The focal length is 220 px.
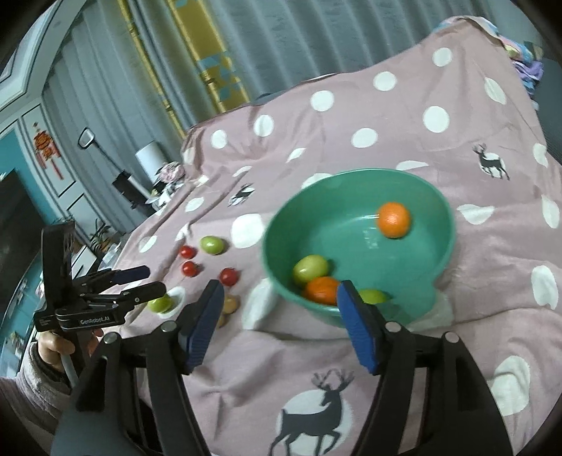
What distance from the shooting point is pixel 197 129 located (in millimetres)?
722

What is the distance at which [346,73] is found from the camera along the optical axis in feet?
1.645

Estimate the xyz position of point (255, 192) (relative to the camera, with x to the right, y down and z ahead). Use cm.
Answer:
(-6.6, -9.2, 52.2)

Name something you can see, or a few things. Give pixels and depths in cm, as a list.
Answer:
- pink spotted bedcover (403, 115): 42.2 cm

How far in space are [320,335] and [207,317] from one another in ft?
0.497

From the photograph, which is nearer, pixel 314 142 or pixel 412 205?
pixel 412 205

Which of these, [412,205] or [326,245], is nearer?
[412,205]

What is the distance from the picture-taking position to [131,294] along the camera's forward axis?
16.9 centimetres

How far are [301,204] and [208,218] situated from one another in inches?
11.09

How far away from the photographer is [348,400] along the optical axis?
0.137 metres

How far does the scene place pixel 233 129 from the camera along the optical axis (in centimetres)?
67.3

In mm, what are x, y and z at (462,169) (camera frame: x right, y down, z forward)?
(347, -115, 296)

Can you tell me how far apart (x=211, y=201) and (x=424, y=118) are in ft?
2.000

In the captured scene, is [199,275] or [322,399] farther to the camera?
[199,275]

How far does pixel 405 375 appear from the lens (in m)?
0.047

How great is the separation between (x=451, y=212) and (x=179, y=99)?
4.188ft

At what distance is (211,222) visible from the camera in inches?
17.02

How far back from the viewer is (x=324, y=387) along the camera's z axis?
155mm
